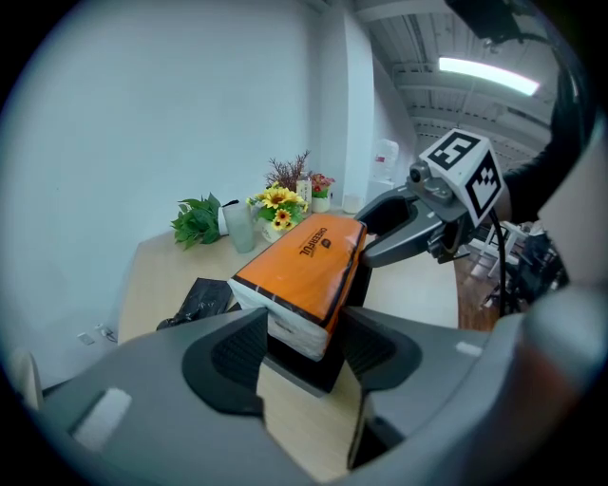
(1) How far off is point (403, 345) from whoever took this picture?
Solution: 1.7 in
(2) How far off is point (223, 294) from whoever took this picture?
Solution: 10.8 in
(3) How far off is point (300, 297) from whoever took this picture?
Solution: 3.6 in
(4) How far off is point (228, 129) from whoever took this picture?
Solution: 23.4 in
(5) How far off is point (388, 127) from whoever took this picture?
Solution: 75.9 in
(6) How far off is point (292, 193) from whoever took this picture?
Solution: 18.4 in
